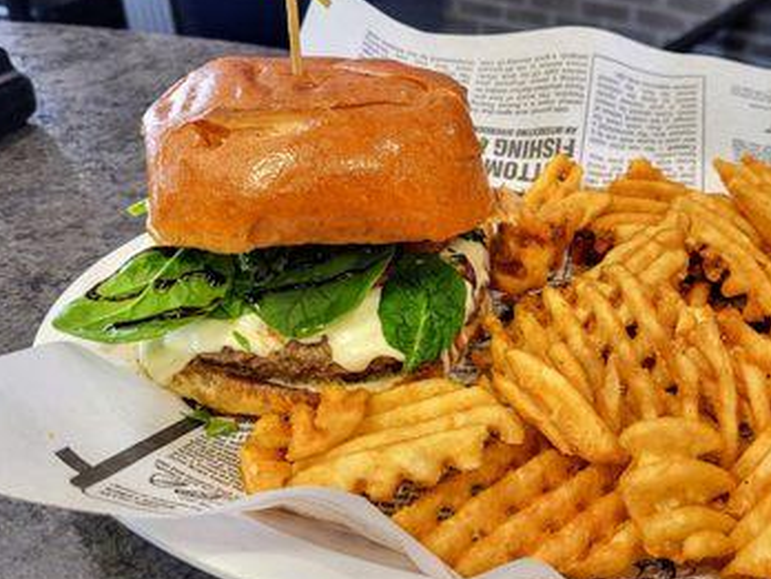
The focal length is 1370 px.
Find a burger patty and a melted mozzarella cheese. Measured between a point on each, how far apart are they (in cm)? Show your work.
Burger patty: at (295, 364), depth ≈ 42.4 cm
Melted mozzarella cheese: at (262, 338), depth ≈ 42.1 cm
Offset across the image ≈ 1.3 cm
Depth offset = 42.4 - 42.1 = 0.3 cm
Total distance = √(offset across the image² + depth offset²) = √(1.3² + 0.3²) = 1.3 cm
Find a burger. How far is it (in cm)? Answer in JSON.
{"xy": [300, 231], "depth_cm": 41.7}
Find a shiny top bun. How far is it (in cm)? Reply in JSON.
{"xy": [311, 156], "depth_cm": 41.1}
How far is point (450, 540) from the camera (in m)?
0.351
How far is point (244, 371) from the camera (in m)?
0.425
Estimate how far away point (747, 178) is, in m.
0.475
